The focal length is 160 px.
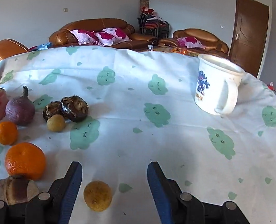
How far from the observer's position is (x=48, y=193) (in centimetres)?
6.6

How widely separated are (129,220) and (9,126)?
7.53 inches

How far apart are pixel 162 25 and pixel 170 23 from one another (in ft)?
1.245

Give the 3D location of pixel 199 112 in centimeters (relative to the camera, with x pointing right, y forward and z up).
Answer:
(11.6, 28.8, 0.1)

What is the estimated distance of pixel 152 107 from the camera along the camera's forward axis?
27.9cm

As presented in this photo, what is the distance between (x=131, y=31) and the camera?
3.397 m

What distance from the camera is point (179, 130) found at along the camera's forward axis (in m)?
0.235

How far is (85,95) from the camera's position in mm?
293

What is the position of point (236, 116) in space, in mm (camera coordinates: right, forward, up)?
(205, 285, -5)

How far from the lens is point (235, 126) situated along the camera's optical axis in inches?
10.23

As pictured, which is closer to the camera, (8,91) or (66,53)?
(8,91)

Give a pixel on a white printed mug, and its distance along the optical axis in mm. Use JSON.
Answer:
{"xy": [216, 88], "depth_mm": 257}

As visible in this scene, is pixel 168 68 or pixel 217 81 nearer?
pixel 217 81

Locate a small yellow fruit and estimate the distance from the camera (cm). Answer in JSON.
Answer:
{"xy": [98, 196], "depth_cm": 11.9}

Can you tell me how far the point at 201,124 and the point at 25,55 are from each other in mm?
515

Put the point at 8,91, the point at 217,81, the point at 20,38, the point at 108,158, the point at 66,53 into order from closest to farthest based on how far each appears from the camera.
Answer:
the point at 108,158 < the point at 217,81 < the point at 8,91 < the point at 66,53 < the point at 20,38

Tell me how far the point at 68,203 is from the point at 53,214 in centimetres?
1.7

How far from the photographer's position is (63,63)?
1.244 feet

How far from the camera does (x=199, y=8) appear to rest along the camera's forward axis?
10.474 ft
